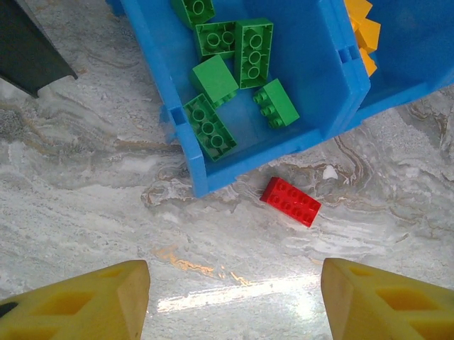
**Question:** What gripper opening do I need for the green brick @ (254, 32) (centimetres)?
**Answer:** roughly 3.5 centimetres

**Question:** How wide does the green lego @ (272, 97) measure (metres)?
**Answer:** Somewhere near 0.034 metres.

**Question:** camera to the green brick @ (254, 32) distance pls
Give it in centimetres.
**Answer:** It's roughly 26.5 centimetres from the lens.

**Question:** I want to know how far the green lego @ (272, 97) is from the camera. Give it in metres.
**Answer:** Around 0.288 metres.

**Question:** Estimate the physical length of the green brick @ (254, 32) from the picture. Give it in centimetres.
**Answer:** I make the green brick @ (254, 32) about 6.6 centimetres.

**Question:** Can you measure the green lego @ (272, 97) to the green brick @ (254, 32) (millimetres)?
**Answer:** Just about 65 millimetres.

